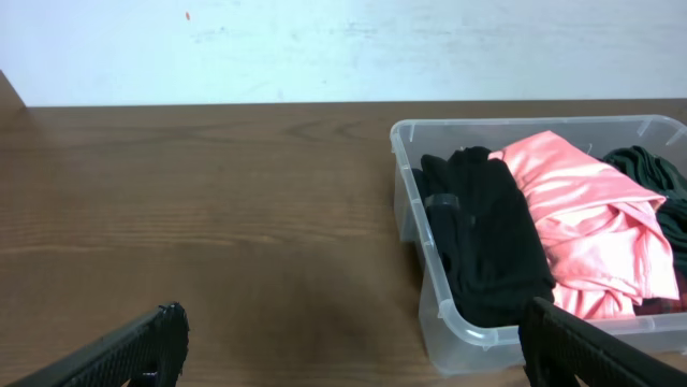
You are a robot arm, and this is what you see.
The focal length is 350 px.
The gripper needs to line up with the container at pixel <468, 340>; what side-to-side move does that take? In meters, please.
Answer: Right 0.089 meters
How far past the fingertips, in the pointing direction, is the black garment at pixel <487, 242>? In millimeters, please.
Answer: 210 millimeters
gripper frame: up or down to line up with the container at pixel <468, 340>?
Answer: Down
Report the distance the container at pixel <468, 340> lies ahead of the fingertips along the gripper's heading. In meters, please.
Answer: 0.107 meters
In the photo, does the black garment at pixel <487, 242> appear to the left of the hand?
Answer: No
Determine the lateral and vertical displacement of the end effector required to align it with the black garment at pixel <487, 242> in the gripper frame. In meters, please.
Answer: Right 0.137 meters and down 0.117 meters
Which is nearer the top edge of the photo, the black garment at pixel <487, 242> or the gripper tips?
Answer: The black garment at pixel <487, 242>
